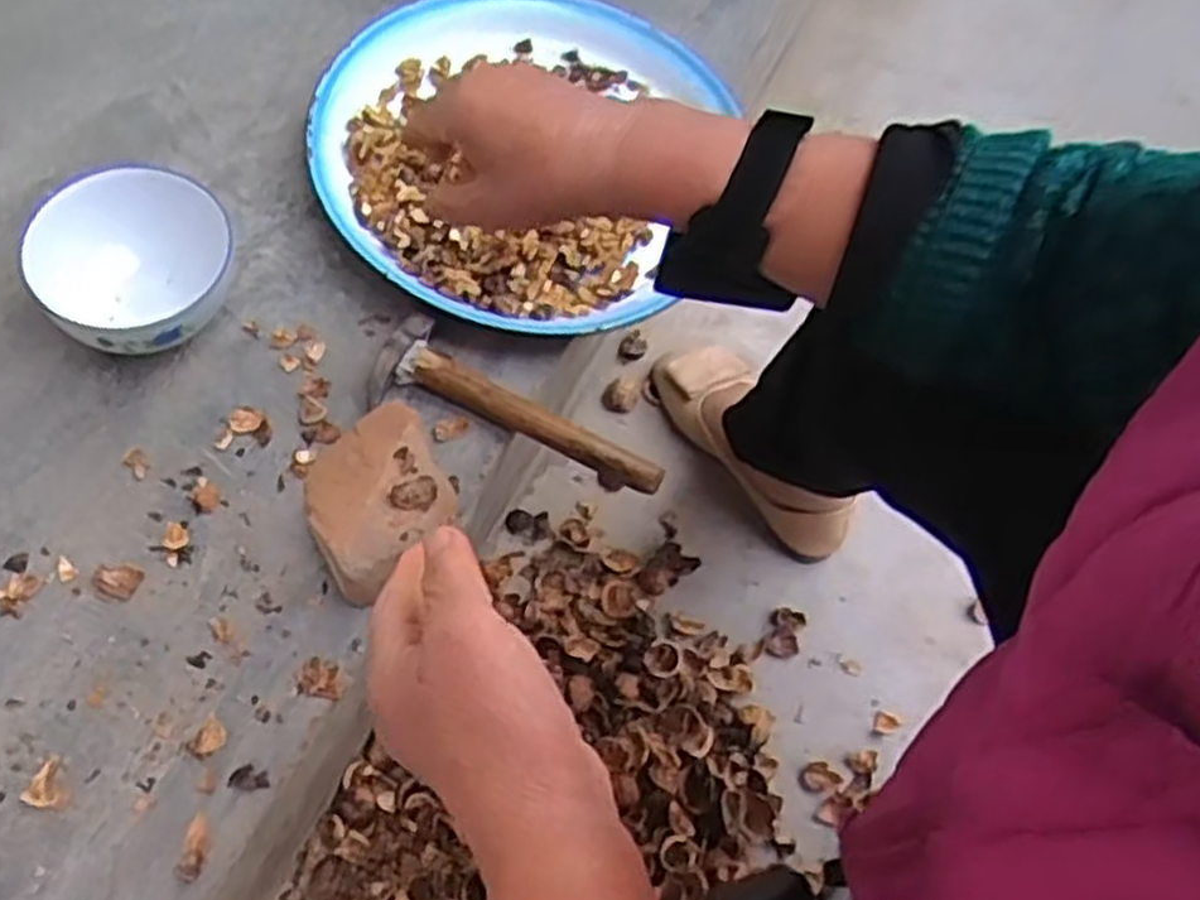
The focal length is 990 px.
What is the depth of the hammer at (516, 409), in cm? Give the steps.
Opposite edges: (375, 366), (664, 471)
Actual span parallel to the image plane ≈ 21.7 cm
Apparent span = √((664 − 375)² + (471 − 366)²) = 307 px
Depth = focal length × actual span / apparent span = 990 × 21.7 / 307 = 70.0 cm
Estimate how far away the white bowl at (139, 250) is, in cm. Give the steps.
Opposite edges: (18, 258), (234, 258)
Actual span parallel to the image plane ≈ 15.2 cm
Apparent span = 234 − 18 = 216 px
Depth = focal length × actual span / apparent span = 990 × 15.2 / 216 = 69.7 cm
